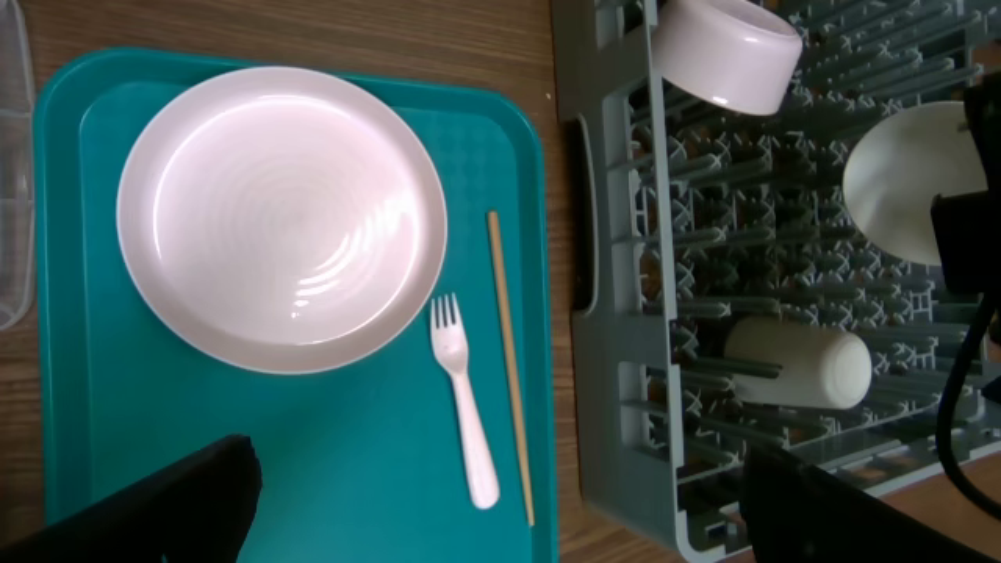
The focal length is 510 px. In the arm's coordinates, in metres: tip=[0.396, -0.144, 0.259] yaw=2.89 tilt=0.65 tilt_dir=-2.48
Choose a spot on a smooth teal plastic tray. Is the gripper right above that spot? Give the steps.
Smooth teal plastic tray: pixel (352, 427)
Going straight down, the gripper lands at: (332, 349)
Offset right in the picture: about 0.016 m
Offset up in the picture: about -0.054 m
Picture right, in the arm's axes = (cos(yaw), sin(yaw)) = (cos(2.89), sin(2.89)) = (-0.969, 0.249)
Picture up, in the arm's axes = (-sin(yaw), cos(yaw)) = (-0.249, -0.969)
Move = offset right * picture right + offset up * picture up = 0.016 * (-0.969, 0.249) + (-0.054) * (-0.249, -0.969) = (-0.002, 0.056) m
Goal = tip + move = (0.396, -0.144) + (-0.002, 0.056) = (0.394, -0.088) m
Distance to move = sqrt((-0.002)^2 + 0.056^2) = 0.056 m
Lined up (within 0.02 m)? 0.056 >= 0.02, so no
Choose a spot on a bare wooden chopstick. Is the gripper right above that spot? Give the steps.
Bare wooden chopstick: pixel (491, 216)
Going straight down, the gripper lands at: (332, 349)
Offset right in the picture: about 0.111 m
Offset up in the picture: about 0.094 m
Picture right, in the arm's axes = (cos(yaw), sin(yaw)) = (cos(2.89), sin(2.89)) = (-0.969, 0.249)
Picture up, in the arm's axes = (-sin(yaw), cos(yaw)) = (-0.249, -0.969)
Move = offset right * picture right + offset up * picture up = 0.111 * (-0.969, 0.249) + 0.094 * (-0.249, -0.969) = (-0.131, -0.063) m
Goal = tip + move = (0.396, -0.144) + (-0.131, -0.063) = (0.265, -0.207) m
Distance to move = sqrt((-0.131)^2 + (-0.063)^2) = 0.145 m
Lined up (within 0.02 m)? 0.145 >= 0.02, so no
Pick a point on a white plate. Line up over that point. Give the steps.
White plate: pixel (283, 197)
Going straight down, the gripper lands at: (332, 349)
Offset right in the picture: about -0.031 m
Offset up in the picture: about 0.095 m
Picture right, in the arm's axes = (cos(yaw), sin(yaw)) = (cos(2.89), sin(2.89)) = (-0.969, 0.249)
Picture up, in the arm's axes = (-sin(yaw), cos(yaw)) = (-0.249, -0.969)
Move = offset right * picture right + offset up * picture up = -0.031 * (-0.969, 0.249) + 0.095 * (-0.249, -0.969) = (0.006, -0.100) m
Goal = tip + move = (0.396, -0.144) + (0.006, -0.100) = (0.402, -0.244) m
Distance to move = sqrt(0.006^2 + (-0.100)^2) = 0.100 m
Lined up before moving (within 0.02 m)? 0.100 >= 0.02, so no
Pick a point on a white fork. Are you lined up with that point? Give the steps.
White fork: pixel (449, 344)
Going straight down, the gripper lands at: (332, 349)
Offset right in the picture: about 0.079 m
Offset up in the picture: about 0.001 m
Picture right, in the arm's axes = (cos(yaw), sin(yaw)) = (cos(2.89), sin(2.89)) = (-0.969, 0.249)
Picture up, in the arm's axes = (-sin(yaw), cos(yaw)) = (-0.249, -0.969)
Move = offset right * picture right + offset up * picture up = 0.079 * (-0.969, 0.249) + 0.001 * (-0.249, -0.969) = (-0.077, 0.019) m
Goal = tip + move = (0.396, -0.144) + (-0.077, 0.019) = (0.319, -0.125) m
Distance to move = sqrt((-0.077)^2 + 0.019^2) = 0.079 m
Lined up (within 0.02 m)? 0.079 >= 0.02, so no
